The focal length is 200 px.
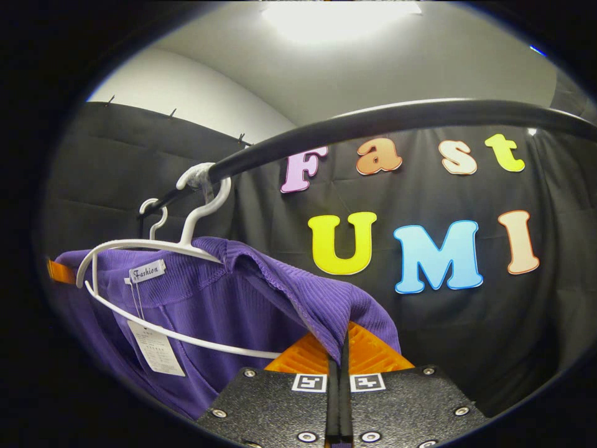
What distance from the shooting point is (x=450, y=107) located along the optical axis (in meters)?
0.07

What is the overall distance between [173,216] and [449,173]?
1.41 meters

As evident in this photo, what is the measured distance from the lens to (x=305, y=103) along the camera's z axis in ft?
7.64

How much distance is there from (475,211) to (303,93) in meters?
2.53

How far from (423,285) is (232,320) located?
2.359ft

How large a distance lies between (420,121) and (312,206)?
939 mm

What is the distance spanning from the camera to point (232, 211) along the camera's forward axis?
4.066 feet

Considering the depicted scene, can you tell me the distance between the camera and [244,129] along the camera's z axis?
1.79 metres

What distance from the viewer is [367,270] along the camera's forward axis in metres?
0.77

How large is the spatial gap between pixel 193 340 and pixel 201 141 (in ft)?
4.52

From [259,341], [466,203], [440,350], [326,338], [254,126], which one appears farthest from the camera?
[254,126]

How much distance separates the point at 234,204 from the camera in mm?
1249

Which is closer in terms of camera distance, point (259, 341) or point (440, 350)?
point (259, 341)

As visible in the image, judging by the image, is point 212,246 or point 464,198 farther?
point 464,198

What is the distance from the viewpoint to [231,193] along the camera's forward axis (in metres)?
1.26

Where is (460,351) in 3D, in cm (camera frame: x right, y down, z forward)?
(57.9, 56.4, 41.0)

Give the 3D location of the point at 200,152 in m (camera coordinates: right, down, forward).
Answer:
(-0.677, -0.531, 1.136)

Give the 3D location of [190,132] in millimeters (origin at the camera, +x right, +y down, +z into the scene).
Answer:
(-764, -679, 1065)

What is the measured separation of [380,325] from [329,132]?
0.16 m

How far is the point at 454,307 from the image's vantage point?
0.51 m

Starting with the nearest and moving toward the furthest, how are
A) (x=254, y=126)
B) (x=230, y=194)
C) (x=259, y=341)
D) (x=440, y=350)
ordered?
(x=259, y=341) → (x=440, y=350) → (x=230, y=194) → (x=254, y=126)

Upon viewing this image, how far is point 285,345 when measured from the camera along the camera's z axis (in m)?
0.13

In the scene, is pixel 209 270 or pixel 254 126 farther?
pixel 254 126
